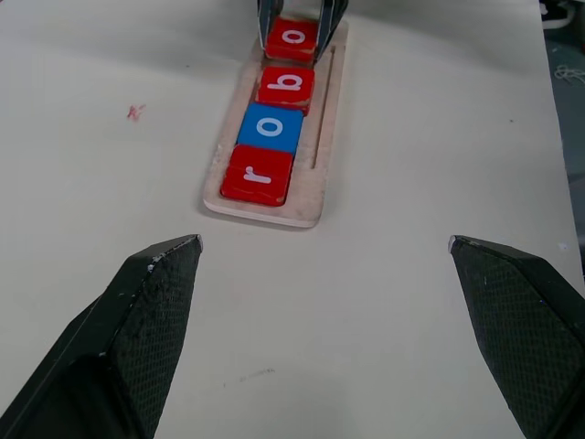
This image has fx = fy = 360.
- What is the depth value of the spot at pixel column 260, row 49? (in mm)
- Approximately 227 mm
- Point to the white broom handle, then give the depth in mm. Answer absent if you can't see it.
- absent
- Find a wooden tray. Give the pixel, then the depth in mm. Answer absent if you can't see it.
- column 314, row 174, 186 mm
